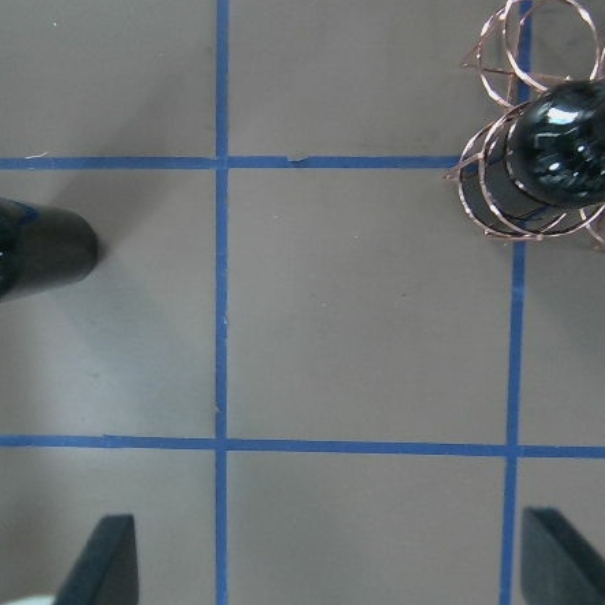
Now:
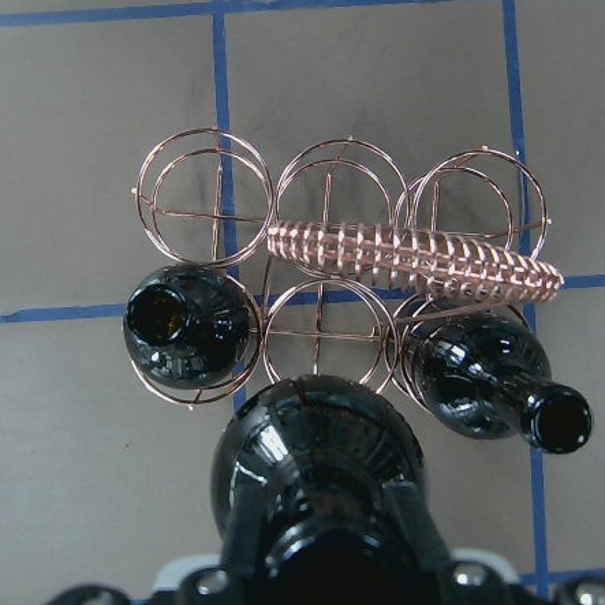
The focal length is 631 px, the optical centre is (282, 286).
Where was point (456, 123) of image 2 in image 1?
out of view
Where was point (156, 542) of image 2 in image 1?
[425, 390]
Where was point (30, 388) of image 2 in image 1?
[314, 234]
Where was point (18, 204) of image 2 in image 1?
[314, 50]
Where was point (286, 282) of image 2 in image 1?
hidden
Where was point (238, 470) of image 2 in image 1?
moved
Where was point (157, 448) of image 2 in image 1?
[434, 300]
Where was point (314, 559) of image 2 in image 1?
moved
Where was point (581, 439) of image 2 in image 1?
out of view
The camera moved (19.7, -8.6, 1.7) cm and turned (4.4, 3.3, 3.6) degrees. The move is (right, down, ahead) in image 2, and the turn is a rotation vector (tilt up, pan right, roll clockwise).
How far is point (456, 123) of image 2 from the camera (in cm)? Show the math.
Same point in image 1: out of view, so can't triangulate
Depth ~ 51.0 cm
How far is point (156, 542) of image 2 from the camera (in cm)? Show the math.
Same point in image 1: (425, 390)
Lens distortion: small
With the camera's turn undone = (425, 390) rotated by (-4.4, -3.3, -3.6) degrees = (397, 431)
Parallax in x = 397 - 156 = 241 px
Pixels from centre = 397 - 282 = 115 px
Depth = (focal length * move right - pixels from centre * move ahead) / parallax = (631 * 19.7 - 115 * 1.7) / 241 = (12430.7 - 195.5) / 241 = 12235.2 / 241 = 50.8 cm
